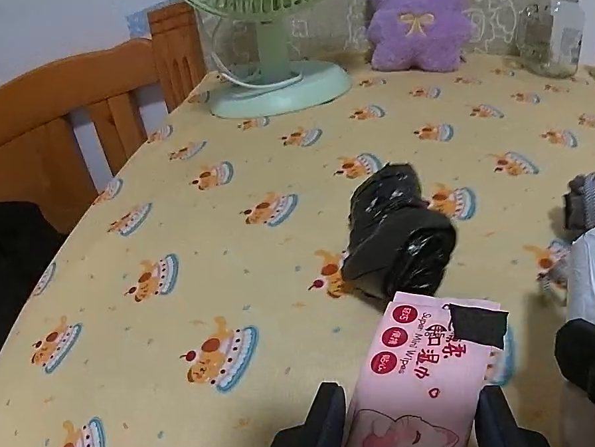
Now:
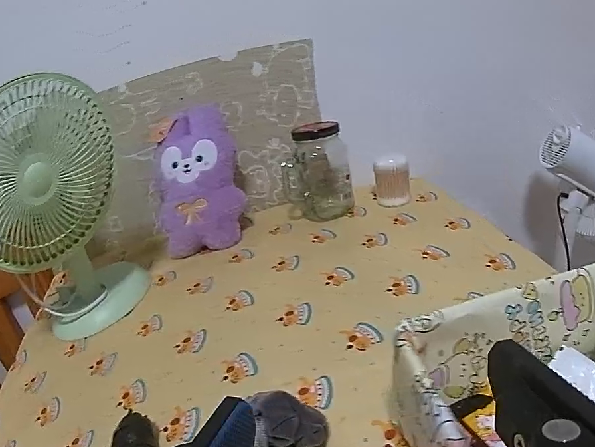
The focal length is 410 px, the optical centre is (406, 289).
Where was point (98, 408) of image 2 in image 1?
[303, 174]
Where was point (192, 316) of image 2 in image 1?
[426, 112]
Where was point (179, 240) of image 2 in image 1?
[391, 50]
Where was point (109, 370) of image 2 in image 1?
[314, 143]
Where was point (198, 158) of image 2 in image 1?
out of view
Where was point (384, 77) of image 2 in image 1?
out of view
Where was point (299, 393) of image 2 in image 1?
out of view
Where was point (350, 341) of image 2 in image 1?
out of view
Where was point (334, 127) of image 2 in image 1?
out of view
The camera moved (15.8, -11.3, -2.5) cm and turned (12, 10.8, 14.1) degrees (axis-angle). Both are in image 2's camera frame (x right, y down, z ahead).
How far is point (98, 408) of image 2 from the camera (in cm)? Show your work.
Match in image 1: (303, 174)
Lens distortion: too large to triangulate
Estimated depth ≈ 30.2 cm
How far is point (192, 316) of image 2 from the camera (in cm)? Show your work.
Match in image 1: (426, 112)
Lens distortion: too large to triangulate
Estimated depth ≈ 42.0 cm
